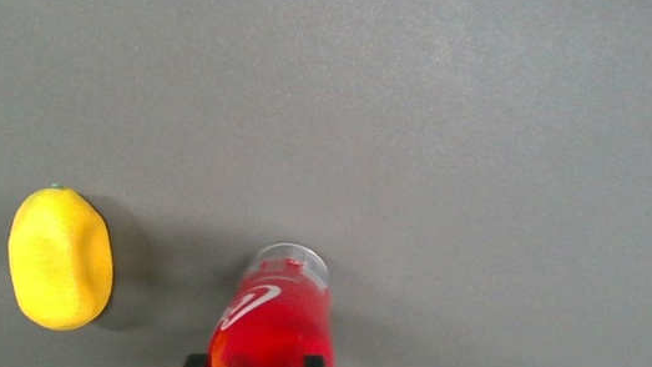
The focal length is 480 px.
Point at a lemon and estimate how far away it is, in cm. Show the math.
Location: (57, 246)
Opposite edges: (49, 188), (70, 329)
Span in the image = √((70 − 49)² + (329 − 188)²) = 143 px
Physical span ≈ 7.7 cm
Distance from the camera = focal length × physical span / span in the image = 480 × 7.7 / 143 = 25.8 cm
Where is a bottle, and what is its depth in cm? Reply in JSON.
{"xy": [274, 322], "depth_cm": 16.4}
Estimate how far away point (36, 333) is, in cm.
29.8
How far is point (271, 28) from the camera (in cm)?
26.7
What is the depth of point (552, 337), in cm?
29.4
